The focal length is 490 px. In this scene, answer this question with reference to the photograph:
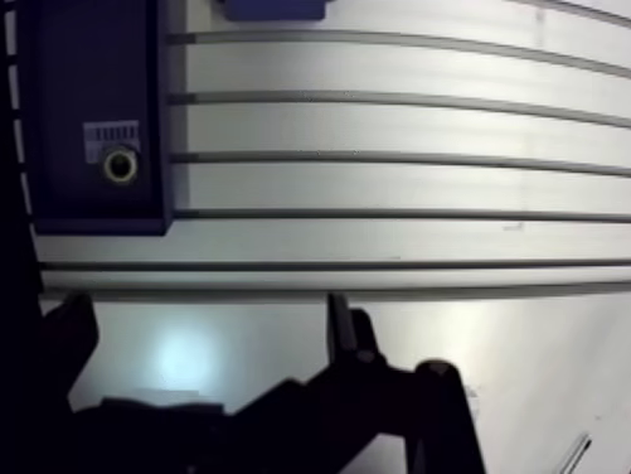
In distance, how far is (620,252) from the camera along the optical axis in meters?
0.45

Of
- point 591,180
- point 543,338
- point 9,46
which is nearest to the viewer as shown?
point 9,46

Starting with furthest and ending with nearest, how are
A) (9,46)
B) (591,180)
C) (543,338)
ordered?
(543,338)
(591,180)
(9,46)

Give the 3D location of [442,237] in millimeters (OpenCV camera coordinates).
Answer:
(116, 0, 431)

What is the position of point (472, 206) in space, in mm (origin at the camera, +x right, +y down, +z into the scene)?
(143, -28, 421)

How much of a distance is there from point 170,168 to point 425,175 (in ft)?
0.70

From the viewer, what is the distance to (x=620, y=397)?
51.9 cm

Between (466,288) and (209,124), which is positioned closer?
(209,124)

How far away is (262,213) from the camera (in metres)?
0.42

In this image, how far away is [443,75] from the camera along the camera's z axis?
37.7 centimetres

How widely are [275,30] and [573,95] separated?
274 mm

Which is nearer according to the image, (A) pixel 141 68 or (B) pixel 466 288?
(A) pixel 141 68

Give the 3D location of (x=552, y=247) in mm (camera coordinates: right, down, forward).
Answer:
(237, 9, 442)

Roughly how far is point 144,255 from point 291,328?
0.501ft

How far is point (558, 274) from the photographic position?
455mm

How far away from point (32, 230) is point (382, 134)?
0.33 m

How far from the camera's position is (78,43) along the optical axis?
1.118ft

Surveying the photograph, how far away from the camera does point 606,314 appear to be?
0.47 m

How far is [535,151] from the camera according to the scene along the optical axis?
1.329 ft

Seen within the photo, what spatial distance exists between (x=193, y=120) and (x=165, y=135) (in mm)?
28

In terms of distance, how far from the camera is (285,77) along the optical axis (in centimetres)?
37.2

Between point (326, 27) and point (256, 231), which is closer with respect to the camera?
point (326, 27)

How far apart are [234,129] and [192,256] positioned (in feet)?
0.40
